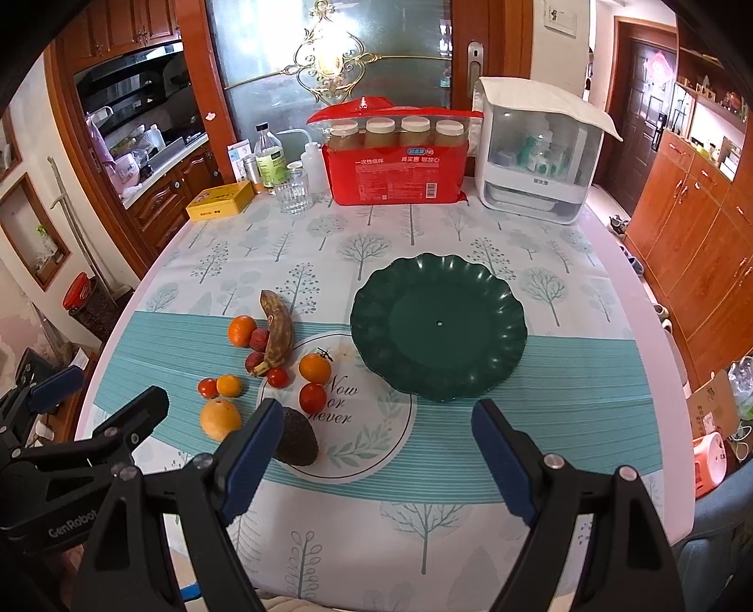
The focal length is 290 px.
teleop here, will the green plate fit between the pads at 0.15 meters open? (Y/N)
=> N
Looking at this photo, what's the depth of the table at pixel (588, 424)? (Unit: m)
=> 0.291
